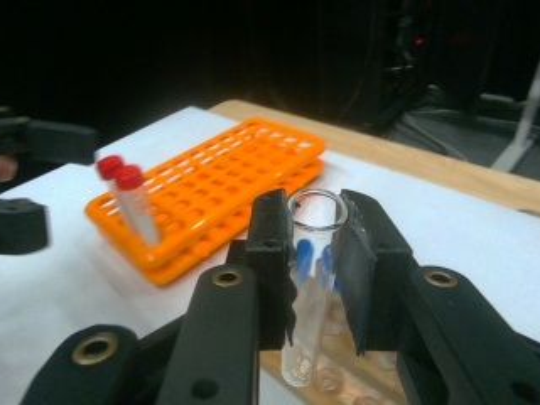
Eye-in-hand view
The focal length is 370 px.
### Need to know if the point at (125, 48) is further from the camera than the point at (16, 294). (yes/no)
yes

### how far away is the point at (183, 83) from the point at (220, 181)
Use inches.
46.7 inches

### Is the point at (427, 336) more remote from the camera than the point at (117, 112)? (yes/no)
no

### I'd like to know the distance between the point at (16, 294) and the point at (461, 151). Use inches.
66.4 inches

